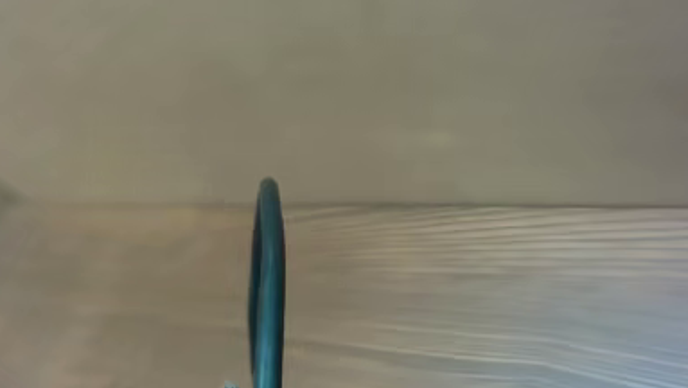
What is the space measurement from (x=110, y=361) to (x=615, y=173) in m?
0.602

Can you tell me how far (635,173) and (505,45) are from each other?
0.580ft

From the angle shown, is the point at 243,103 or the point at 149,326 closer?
the point at 243,103

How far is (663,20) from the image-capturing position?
1.234 feet

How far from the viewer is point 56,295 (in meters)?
0.827

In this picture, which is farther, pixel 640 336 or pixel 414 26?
pixel 640 336

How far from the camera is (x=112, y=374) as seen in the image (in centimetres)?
69.6

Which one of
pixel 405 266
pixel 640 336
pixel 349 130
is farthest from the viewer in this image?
pixel 405 266

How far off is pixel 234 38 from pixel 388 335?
0.315 m

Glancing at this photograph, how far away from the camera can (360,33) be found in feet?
1.464

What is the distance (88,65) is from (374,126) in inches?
11.85

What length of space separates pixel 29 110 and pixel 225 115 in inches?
11.87

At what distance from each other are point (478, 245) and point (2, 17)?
0.523 meters

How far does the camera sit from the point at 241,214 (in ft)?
2.483

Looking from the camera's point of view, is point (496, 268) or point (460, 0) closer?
point (460, 0)

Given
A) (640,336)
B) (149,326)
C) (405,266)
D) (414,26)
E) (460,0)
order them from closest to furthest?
(460,0), (414,26), (640,336), (405,266), (149,326)

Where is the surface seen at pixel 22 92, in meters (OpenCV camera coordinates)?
(-0.391, -0.124, 0.669)

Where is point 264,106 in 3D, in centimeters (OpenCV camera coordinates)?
(-7.8, -8.4, 56.3)

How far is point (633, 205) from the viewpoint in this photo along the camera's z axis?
0.547m

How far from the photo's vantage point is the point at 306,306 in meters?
0.635

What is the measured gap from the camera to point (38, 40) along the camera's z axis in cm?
56.4

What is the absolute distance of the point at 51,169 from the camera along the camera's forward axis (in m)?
0.857

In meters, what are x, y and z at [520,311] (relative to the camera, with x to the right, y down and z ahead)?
(0.155, 0.106, 0.540)
